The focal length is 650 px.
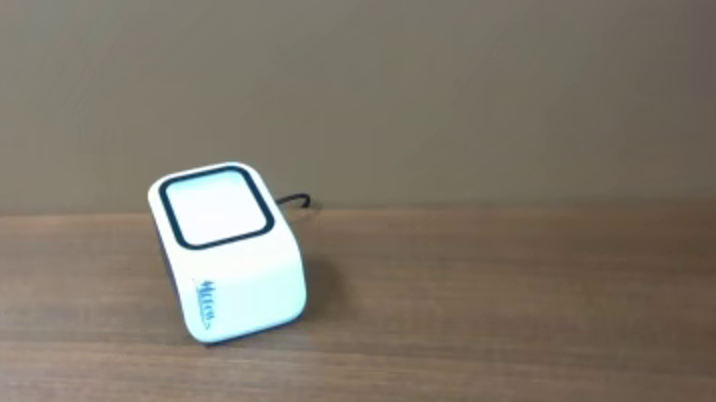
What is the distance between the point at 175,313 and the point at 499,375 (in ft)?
0.766

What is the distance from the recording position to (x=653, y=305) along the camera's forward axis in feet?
1.521

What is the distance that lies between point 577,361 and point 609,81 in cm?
26.7

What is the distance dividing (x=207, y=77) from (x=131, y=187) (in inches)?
5.83

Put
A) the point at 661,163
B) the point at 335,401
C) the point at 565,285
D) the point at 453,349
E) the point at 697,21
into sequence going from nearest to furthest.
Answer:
1. the point at 335,401
2. the point at 453,349
3. the point at 565,285
4. the point at 697,21
5. the point at 661,163

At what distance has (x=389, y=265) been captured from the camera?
20.87 inches

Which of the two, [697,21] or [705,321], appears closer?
[705,321]

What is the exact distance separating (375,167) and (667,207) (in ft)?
0.821

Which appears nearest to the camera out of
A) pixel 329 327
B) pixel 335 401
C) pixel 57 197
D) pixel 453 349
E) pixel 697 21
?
pixel 335 401

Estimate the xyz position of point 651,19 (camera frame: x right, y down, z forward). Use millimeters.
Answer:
(225, -142, 556)

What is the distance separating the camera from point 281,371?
408mm

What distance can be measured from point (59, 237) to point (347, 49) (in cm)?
33.3

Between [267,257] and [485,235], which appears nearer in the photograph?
[267,257]

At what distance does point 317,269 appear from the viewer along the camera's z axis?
528mm

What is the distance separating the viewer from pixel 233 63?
58.6cm

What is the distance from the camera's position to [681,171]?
60.7cm

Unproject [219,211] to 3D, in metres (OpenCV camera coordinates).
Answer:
(-0.102, 0.007, 0.462)

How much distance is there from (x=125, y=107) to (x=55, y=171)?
115 millimetres

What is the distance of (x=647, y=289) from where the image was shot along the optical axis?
0.482 m

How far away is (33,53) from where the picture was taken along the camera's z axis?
23.31 inches

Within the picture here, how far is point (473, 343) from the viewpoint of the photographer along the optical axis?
1.412ft

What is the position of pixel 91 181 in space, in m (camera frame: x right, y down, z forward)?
(-0.280, -0.021, 0.647)

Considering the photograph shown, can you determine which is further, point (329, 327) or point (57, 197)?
point (57, 197)
